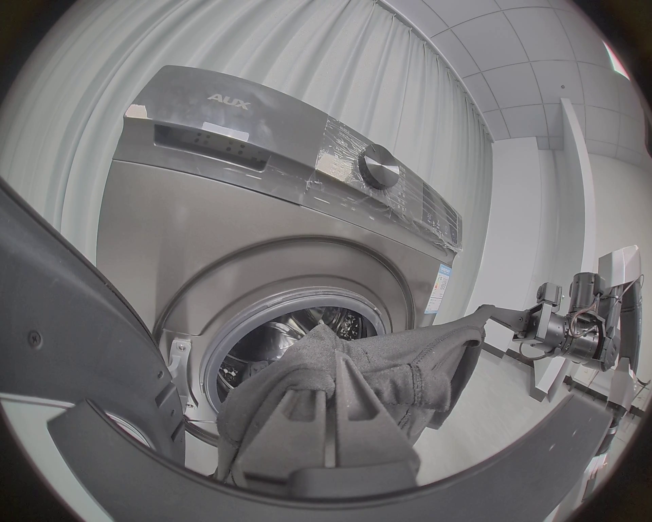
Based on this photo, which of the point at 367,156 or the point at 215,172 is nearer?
the point at 215,172

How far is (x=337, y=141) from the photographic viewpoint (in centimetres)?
18.0

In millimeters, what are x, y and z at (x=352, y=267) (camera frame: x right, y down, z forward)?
(37, 8, 239)

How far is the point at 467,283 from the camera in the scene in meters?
1.72

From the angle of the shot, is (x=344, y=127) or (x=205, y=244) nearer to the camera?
(x=205, y=244)

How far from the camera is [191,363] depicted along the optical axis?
0.17m

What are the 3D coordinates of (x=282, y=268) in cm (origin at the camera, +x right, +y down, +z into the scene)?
(-4.9, 0.8, 19.9)

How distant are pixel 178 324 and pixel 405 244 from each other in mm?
323

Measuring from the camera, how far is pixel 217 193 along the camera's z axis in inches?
5.64

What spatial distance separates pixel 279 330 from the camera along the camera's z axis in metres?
0.54

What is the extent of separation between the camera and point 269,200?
0.17 meters

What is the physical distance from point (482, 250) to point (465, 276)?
56.9 cm

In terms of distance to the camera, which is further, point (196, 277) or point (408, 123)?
point (408, 123)

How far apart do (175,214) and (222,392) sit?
291 mm

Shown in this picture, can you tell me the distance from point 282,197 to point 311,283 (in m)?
0.11

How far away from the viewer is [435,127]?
1008 millimetres

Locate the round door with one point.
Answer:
(68, 327)

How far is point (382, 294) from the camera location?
277mm
